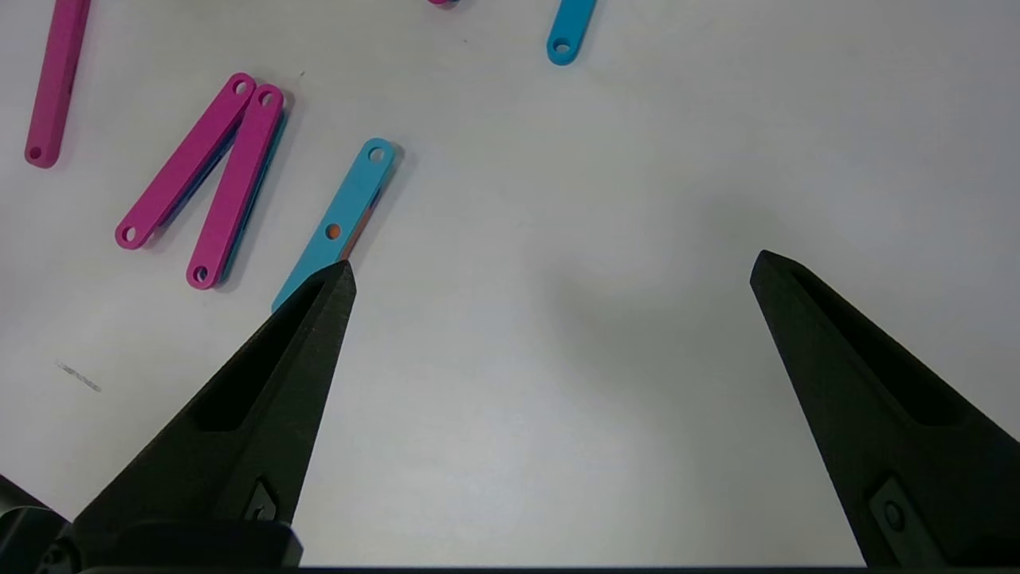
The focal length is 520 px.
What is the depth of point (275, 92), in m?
0.311
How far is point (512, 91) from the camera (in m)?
0.301
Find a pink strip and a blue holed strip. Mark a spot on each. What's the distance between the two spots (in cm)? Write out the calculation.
Pink strip: at (210, 132), depth ~ 31.4 cm
Blue holed strip: at (355, 198), depth ~ 29.4 cm
Difference across the image ~ 10.5 cm
Depth difference = 31.4 - 29.4 = 2.0 cm
Straight-line distance = sqrt(difference across the image**2 + depth difference**2) = sqrt(10.5**2 + 2.0**2) = 10.7 cm
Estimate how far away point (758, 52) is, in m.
0.284
